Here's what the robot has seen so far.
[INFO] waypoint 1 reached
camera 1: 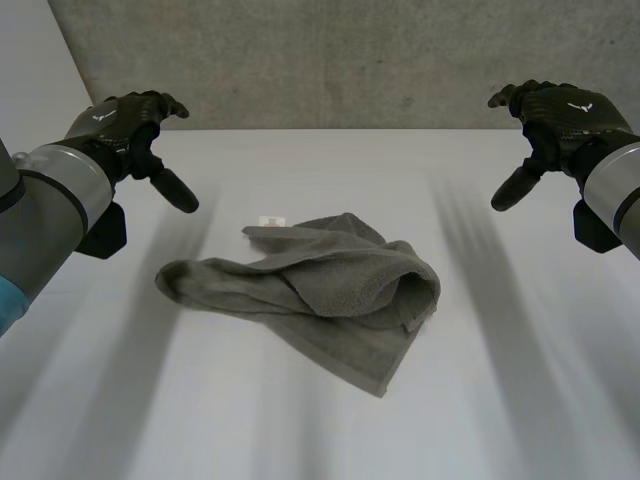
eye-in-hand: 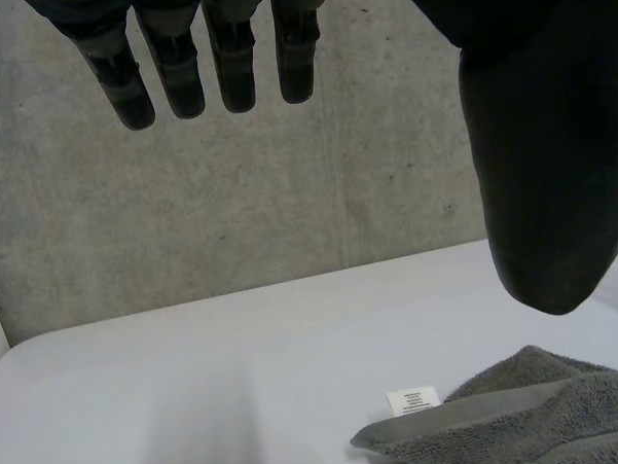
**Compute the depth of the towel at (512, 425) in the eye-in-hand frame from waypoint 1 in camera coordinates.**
Approximately 12.1 inches.

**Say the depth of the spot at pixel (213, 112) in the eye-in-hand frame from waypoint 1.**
Approximately 24.6 inches.

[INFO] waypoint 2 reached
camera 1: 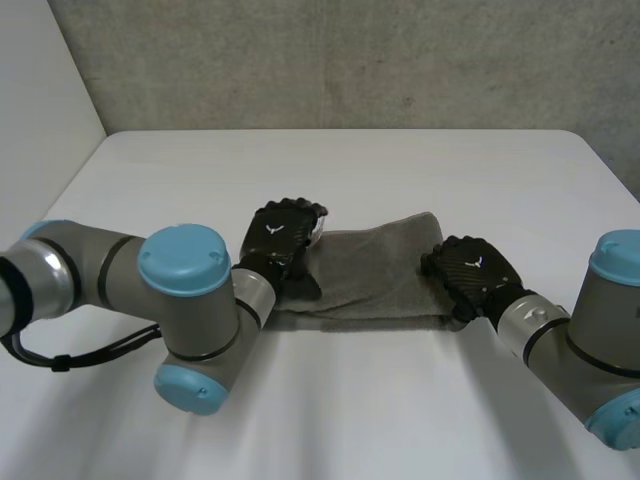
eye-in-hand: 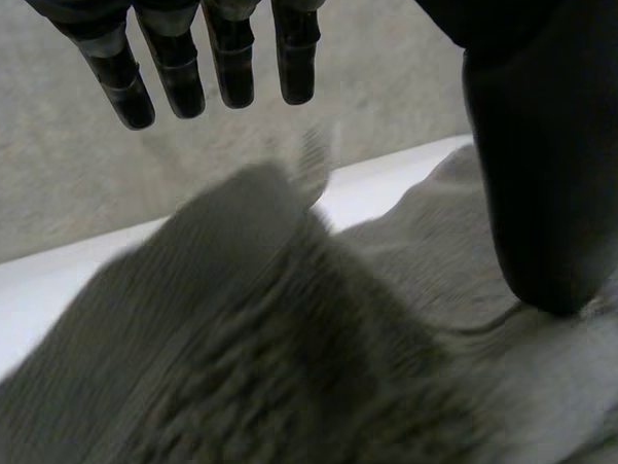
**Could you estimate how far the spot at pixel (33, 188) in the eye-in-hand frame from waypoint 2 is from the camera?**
Approximately 20.7 inches.

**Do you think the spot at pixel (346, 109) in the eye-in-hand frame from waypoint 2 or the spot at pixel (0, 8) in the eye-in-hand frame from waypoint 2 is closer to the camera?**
The spot at pixel (0, 8) in the eye-in-hand frame from waypoint 2.

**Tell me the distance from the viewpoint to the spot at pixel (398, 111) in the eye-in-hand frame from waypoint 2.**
Approximately 31.6 inches.

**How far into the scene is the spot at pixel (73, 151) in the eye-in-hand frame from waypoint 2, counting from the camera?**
Approximately 21.3 inches.

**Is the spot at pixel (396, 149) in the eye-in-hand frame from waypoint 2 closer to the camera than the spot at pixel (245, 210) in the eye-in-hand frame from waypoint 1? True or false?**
False.

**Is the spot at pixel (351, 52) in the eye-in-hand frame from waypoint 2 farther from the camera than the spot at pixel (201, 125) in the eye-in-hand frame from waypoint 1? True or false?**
True.

